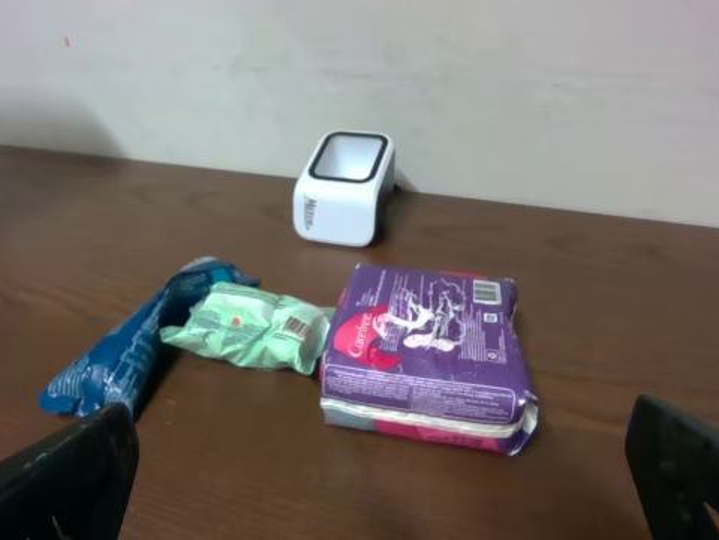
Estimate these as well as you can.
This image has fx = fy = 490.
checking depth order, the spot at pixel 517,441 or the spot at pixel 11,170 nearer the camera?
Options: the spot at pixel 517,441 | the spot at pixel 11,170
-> the spot at pixel 517,441
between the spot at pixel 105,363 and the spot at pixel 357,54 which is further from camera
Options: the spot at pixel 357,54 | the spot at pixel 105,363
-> the spot at pixel 357,54
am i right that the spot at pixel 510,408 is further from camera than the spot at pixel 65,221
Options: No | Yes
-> No
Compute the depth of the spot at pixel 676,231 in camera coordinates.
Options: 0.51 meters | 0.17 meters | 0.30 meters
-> 0.51 meters
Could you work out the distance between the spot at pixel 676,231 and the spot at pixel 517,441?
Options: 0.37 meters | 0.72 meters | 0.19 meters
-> 0.37 meters
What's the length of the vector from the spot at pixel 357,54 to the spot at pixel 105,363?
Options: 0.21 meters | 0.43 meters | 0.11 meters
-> 0.43 meters
